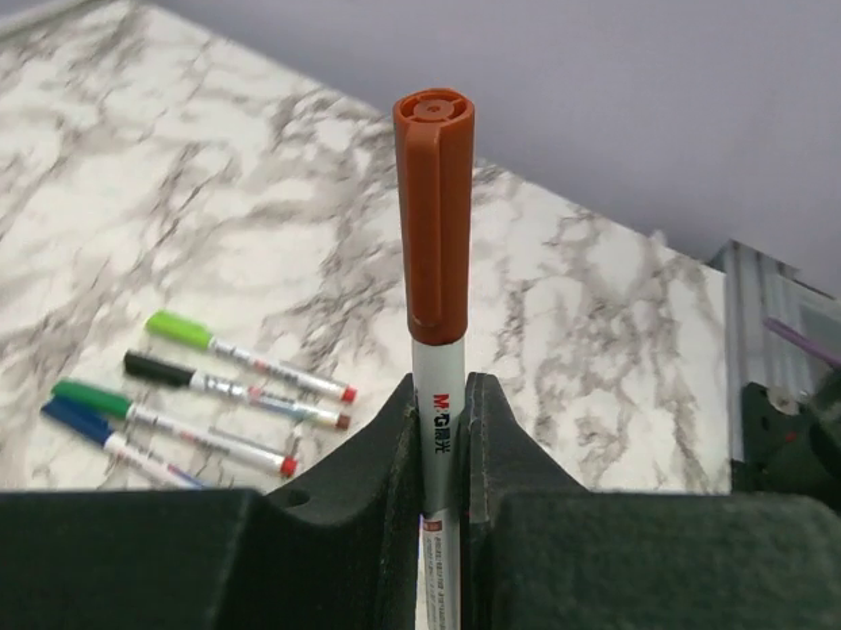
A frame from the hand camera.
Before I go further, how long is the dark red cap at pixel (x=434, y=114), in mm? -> 43 mm.
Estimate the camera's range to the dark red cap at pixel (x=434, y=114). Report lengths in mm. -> Estimated at 85 mm.
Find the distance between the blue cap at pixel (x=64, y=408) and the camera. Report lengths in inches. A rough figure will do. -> I'd estimate 13 in.
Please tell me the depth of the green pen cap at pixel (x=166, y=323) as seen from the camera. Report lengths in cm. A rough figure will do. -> I'd estimate 38 cm.
